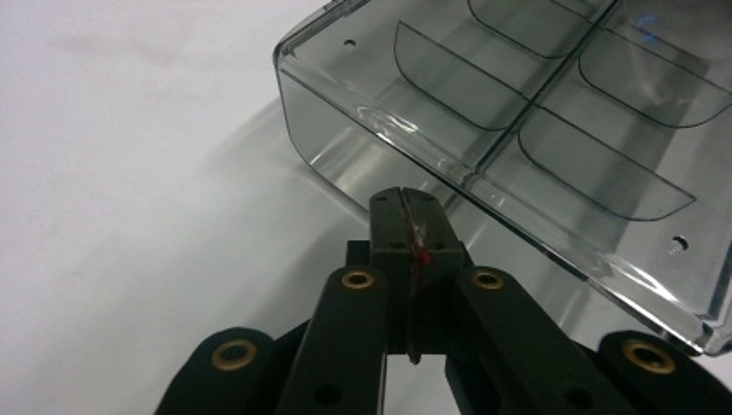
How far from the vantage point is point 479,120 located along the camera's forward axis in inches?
6.33

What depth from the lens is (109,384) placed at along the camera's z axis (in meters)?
0.11

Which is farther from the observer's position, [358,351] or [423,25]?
[423,25]

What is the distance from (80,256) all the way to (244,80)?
0.301 ft

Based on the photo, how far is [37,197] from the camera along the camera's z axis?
0.13 m

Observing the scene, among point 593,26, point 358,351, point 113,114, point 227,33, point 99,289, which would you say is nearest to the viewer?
point 358,351

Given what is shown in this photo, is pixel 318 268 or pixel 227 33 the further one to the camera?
pixel 227 33

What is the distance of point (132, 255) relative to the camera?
0.12m

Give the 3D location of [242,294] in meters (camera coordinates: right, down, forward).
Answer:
(-0.040, 0.028, 0.120)

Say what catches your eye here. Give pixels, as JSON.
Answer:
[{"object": "clear divided box", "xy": [534, 130]}]

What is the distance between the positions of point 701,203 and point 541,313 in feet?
0.42

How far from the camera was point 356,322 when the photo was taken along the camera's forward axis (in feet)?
0.20

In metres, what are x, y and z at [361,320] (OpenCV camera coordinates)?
(-0.001, 0.018, 0.061)

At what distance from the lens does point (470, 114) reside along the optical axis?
16.2 centimetres

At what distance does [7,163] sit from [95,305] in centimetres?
7.0

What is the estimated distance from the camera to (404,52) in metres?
0.18

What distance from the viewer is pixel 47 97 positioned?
0.497 feet
